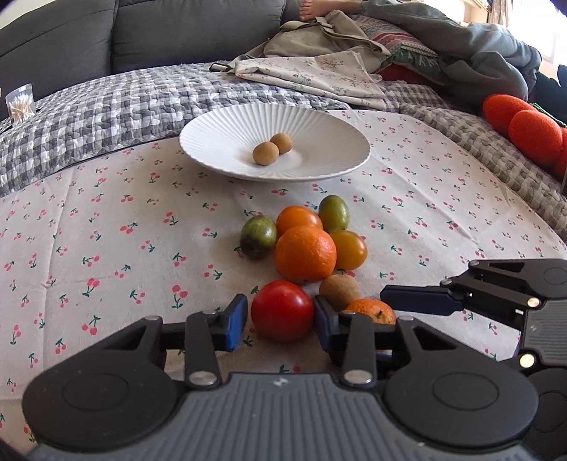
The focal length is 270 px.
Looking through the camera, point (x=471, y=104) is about 56.6 cm away.
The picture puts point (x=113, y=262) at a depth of 18.5 cm.
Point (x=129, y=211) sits 22.8 cm from the camera.
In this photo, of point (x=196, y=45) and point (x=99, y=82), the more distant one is point (x=196, y=45).
